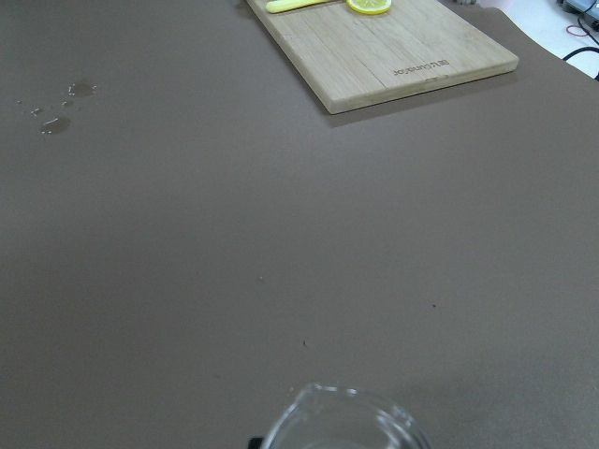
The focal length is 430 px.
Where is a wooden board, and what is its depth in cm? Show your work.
Pixel: (358, 60)
Edges: (287, 57), (516, 57)
Span in the image = 516 - 287 = 229 px
Real span ~ 26.4 cm
Depth = focal length * real span / span in the image = 430 * 26.4 / 229 = 49.6 cm
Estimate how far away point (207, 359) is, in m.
0.279
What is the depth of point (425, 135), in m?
0.430
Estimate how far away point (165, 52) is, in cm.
53.5
